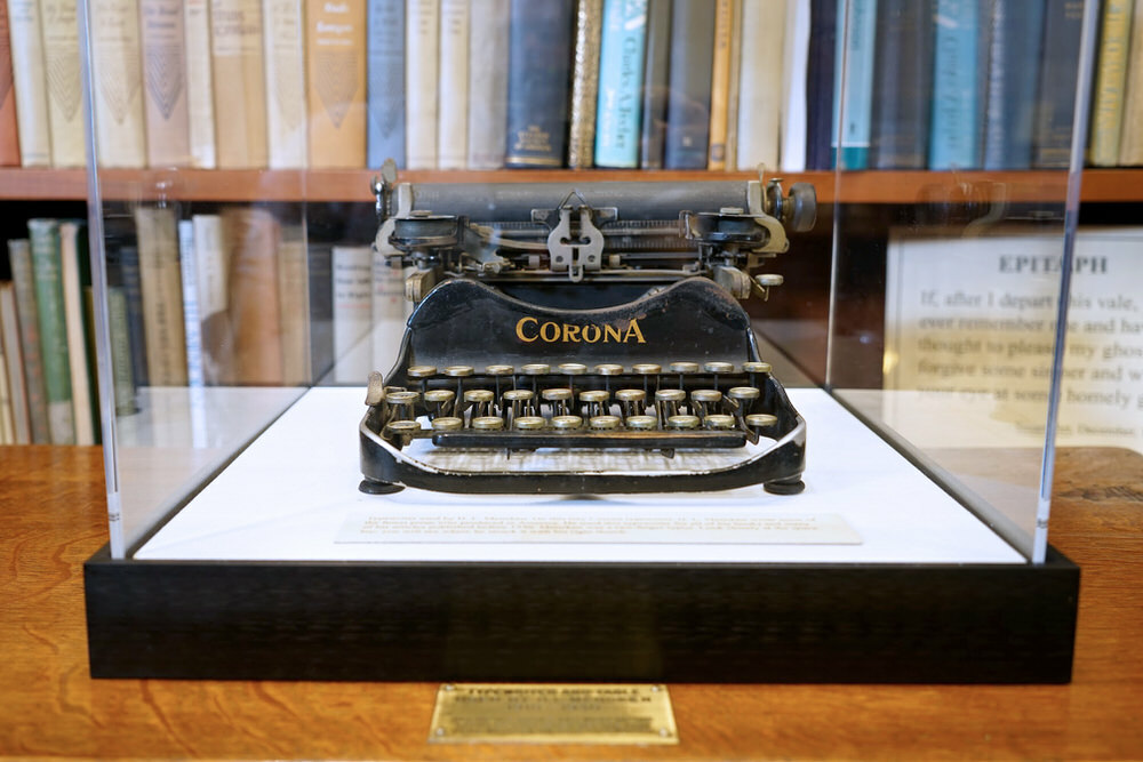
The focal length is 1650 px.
> Camera distance of the book spine at (76, 328)? Roughly is fine. Don't use digits.
One hundred forty centimetres
> Is the camera closer to the black wooden case base than to the surface at (536, 154)?
Yes
> Figure out whether the book at (53, 327) or the antique typewriter at (582, 338) is nearer the camera.
The antique typewriter
> i need the depth for the brass plaque
Roughly is fine. Don't use digits.
Eighty-five centimetres
> Give me the range from the camera to the surface at (872, 160). Roughly is fine. Don't use digits.
One hundred twenty-eight centimetres
> Estimate how far from the lens the surface at (400, 625) is. Roughly is fine. Don't use digits.
Eighty-seven centimetres
